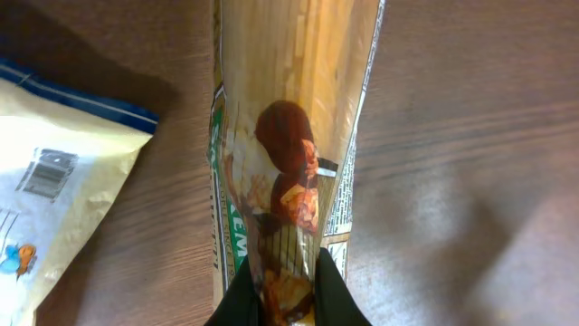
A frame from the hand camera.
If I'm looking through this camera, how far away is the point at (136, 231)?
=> Roughly 185 mm.
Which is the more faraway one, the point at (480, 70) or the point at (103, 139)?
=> The point at (480, 70).
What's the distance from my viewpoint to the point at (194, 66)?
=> Roughly 178 mm.
